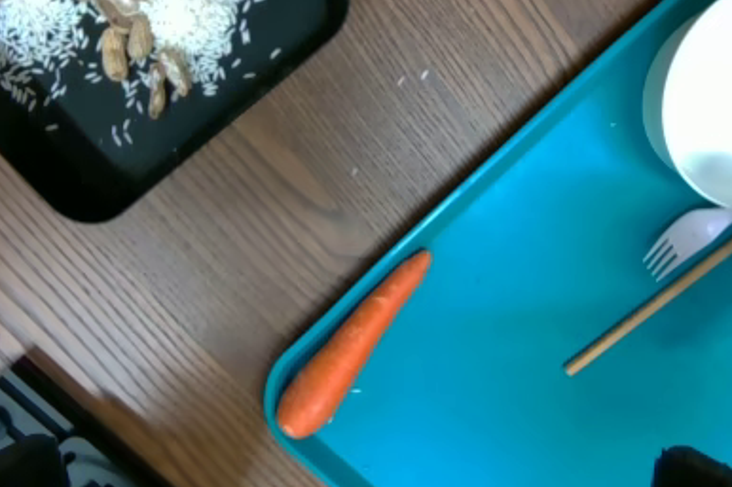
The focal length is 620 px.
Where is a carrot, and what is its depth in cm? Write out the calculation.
Position in the image: (313, 395)
Edges: (286, 434), (415, 254)
Apparent span = √((415 − 286)² + (434 − 254)²) = 221 px
Real span ≈ 13.1 cm
Depth = focal length × real span ÷ apparent span = 620 × 13.1 ÷ 221 = 36.8 cm
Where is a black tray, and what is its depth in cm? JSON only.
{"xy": [86, 173], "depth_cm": 34.2}
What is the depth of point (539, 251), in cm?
37.2
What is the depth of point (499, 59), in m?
0.343
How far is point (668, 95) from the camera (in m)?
0.311
